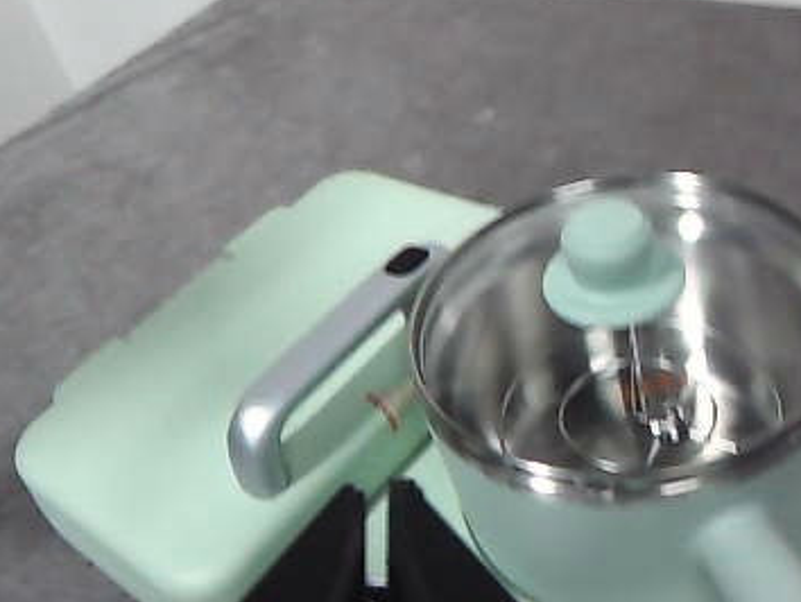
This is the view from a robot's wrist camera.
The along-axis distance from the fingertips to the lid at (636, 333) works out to 22.8 centimeters.
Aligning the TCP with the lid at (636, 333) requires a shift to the right.
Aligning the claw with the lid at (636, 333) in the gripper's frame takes 9.5 centimeters to the right and 8.0 centimeters down.
